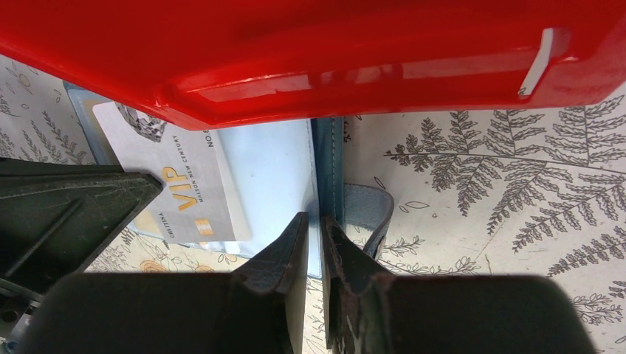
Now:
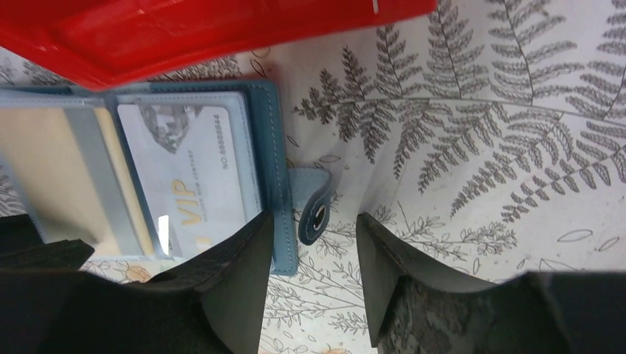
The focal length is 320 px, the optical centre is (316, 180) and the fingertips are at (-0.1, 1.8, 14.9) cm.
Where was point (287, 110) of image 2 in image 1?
[379, 152]
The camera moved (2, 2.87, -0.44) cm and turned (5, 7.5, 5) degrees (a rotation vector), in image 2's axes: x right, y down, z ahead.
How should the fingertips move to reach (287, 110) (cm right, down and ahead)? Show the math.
Same point in image 1: (379, 152)
Lens distortion: small
Corrected for the turn = (379, 152) rotated by (-5, -7.5, -5) degrees = (335, 177)
Disparity in y = 177 − 110 = 67 px
Pixels from centre = 177 − 180 = -3 px
Depth = (focal length × move down − pixels from centre × move ahead) / disparity = (320 × 2.87 − (-3) × (-0.44)) / 67 = (918.4 − 1.32) / 67 = 917.08 / 67 = 13.7 cm
Right of the camera = (x − centre x) × depth / focal length = (287 − 316) × 13.7 / 320 = -1.2 cm
Down from the camera = (y − centre y) × depth / focal length = (110 − 180) × 13.7 / 320 = -3.0 cm
From the fingertips = (right, down, depth) − fingertips = (-1.2, -3.0, 13.7) − (-0.1, 1.8, 14.9) = (-1.1, -4.8, -1.2) cm
Between the fingers? no
